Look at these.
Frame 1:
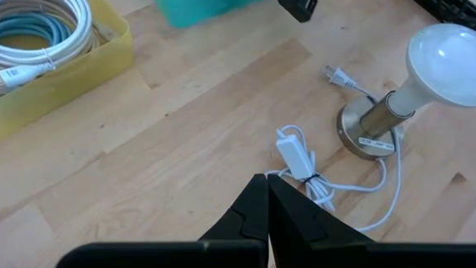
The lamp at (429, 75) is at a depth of 250 mm.
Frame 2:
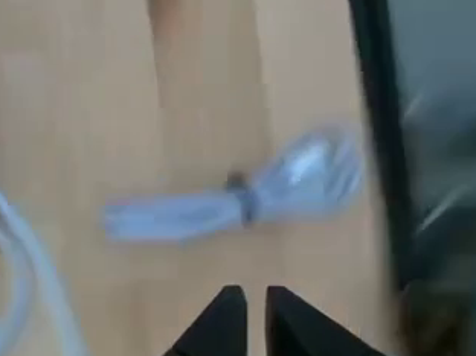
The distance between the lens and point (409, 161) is 219 mm.
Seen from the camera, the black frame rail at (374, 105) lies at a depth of 221 mm.
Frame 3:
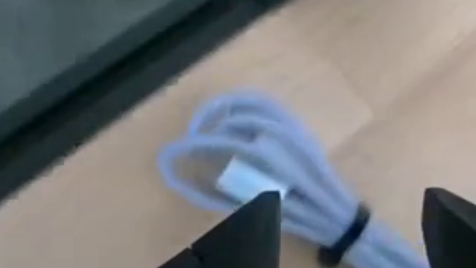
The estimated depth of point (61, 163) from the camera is 130 mm.
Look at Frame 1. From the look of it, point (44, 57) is 297 mm from the camera.
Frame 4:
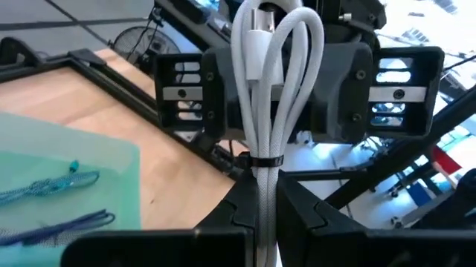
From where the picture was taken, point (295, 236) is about 68 mm away.
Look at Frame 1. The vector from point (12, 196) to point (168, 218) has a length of 182 mm.
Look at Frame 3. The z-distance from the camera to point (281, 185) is 122 mm.
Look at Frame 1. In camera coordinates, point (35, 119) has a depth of 347 mm.
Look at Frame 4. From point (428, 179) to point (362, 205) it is 1156 mm.
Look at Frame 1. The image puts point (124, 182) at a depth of 333 mm.
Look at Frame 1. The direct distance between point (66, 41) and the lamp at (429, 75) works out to 388 mm.
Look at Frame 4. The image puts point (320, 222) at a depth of 61 mm.
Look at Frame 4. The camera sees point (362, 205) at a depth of 3028 mm.
